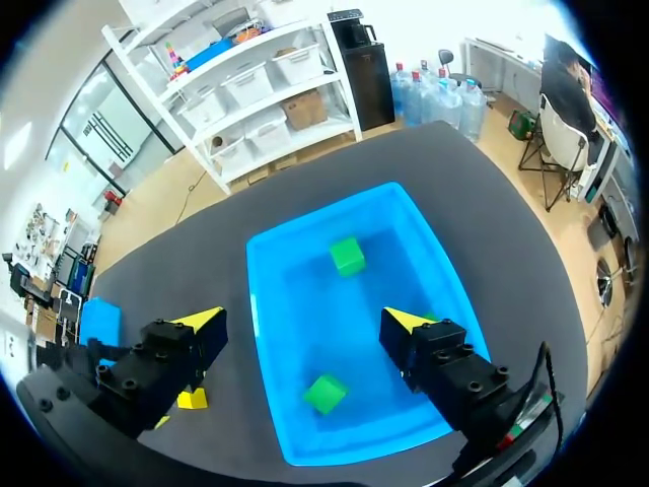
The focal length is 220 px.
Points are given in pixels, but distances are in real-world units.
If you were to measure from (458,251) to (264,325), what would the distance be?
0.739 feet

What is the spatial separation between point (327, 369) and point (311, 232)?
0.144 m

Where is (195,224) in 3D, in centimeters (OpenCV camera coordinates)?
(-23.8, -2.6, 39.1)

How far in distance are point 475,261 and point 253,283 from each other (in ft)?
0.805

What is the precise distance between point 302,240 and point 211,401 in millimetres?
253

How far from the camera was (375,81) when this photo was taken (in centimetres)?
114.8

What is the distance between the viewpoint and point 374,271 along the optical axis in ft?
0.745

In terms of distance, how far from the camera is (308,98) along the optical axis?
4.122 feet

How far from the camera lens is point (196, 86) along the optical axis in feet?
3.938

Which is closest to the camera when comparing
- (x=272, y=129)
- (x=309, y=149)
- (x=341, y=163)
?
(x=341, y=163)

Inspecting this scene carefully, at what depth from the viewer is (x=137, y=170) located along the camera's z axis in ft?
8.704

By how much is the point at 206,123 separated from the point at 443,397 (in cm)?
152.8

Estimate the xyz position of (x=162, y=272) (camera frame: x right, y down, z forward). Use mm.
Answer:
(-306, 72, 358)

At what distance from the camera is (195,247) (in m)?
0.358

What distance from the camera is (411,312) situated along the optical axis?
0.630 feet

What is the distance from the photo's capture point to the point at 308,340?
0.691ft

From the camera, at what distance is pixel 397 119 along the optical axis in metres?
1.429

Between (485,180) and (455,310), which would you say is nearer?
(455,310)

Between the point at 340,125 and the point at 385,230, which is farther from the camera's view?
the point at 340,125

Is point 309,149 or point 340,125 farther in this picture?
point 309,149

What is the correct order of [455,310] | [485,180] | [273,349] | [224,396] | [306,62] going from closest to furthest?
1. [455,310]
2. [273,349]
3. [224,396]
4. [485,180]
5. [306,62]

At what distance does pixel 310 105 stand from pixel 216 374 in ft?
5.097

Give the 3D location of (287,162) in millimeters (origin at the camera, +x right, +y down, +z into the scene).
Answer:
(-182, -550, 1512)
